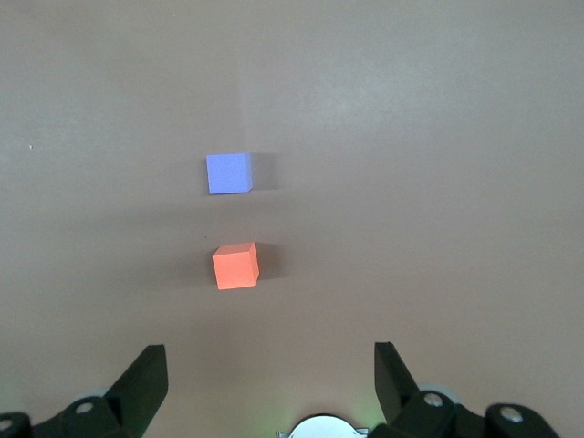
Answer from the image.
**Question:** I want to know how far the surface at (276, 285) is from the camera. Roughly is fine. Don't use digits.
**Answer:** sixty-five centimetres

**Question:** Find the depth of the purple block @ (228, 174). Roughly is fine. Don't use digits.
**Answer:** fifty-five centimetres

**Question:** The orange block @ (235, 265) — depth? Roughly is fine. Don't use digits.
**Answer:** fifty-eight centimetres

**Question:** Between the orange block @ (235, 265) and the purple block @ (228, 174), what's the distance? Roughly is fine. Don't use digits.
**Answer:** fifteen centimetres

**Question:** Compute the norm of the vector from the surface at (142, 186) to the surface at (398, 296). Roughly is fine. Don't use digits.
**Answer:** fifty centimetres

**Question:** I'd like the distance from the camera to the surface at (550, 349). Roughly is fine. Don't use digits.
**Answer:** sixty-six centimetres

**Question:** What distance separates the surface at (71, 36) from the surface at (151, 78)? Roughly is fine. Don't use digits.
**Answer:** fourteen centimetres

